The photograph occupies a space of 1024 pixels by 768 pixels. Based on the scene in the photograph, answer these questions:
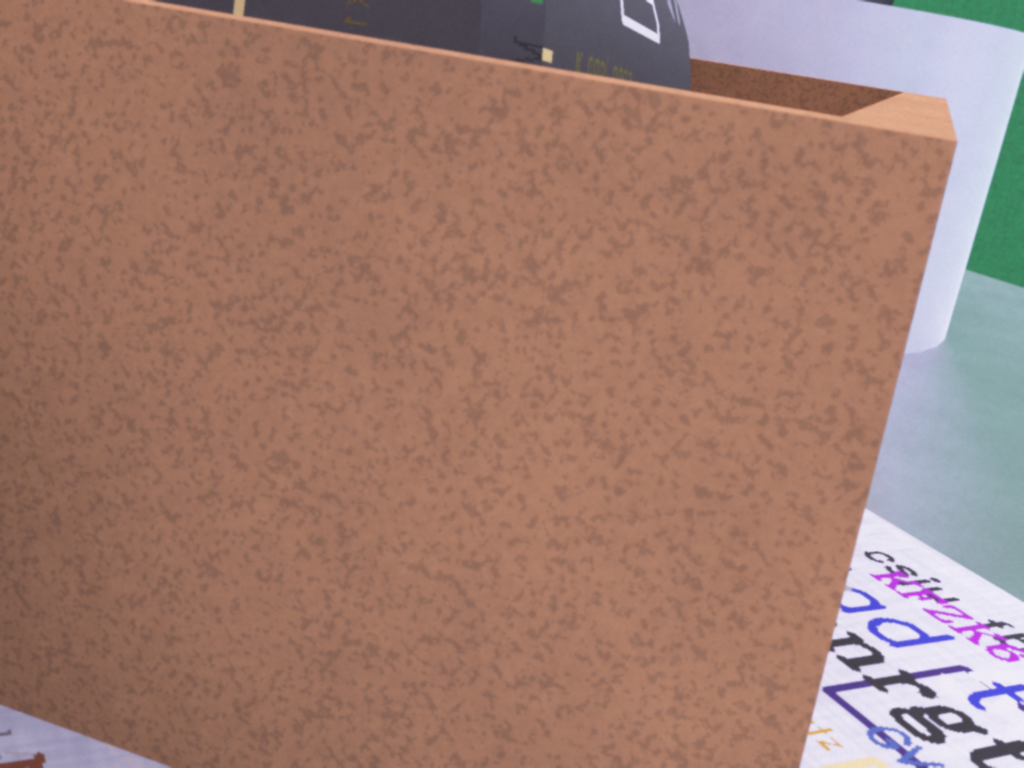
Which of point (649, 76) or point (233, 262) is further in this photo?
point (649, 76)

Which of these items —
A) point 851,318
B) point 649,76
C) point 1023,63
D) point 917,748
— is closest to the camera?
point 851,318

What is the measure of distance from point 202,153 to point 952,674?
126 millimetres

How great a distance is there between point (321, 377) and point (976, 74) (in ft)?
0.923

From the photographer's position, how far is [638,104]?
0.095 meters

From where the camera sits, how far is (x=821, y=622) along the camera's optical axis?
10.0 cm

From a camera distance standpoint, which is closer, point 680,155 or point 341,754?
point 680,155

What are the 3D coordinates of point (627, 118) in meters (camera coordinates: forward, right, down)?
(0.095, 0.009, -0.021)

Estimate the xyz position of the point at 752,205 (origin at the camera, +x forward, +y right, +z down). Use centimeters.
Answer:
(9.4, 1.8, -1.4)

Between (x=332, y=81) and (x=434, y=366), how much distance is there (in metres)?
0.026

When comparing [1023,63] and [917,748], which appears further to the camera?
[1023,63]

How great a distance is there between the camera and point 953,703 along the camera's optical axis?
16.4cm

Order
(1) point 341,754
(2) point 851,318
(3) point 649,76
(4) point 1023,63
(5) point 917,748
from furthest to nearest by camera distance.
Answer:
(4) point 1023,63 → (3) point 649,76 → (5) point 917,748 → (1) point 341,754 → (2) point 851,318

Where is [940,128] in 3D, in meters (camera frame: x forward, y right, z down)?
(0.106, 0.037, -0.022)

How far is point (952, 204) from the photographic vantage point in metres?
0.351

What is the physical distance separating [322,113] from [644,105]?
0.092ft

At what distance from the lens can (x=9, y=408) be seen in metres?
0.122

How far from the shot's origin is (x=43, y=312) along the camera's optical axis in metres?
0.118

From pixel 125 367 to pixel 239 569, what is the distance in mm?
22

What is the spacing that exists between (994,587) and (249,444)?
141mm

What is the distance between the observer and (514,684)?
4.35 inches

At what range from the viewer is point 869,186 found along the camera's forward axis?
91mm

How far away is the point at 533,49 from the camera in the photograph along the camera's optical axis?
146 mm
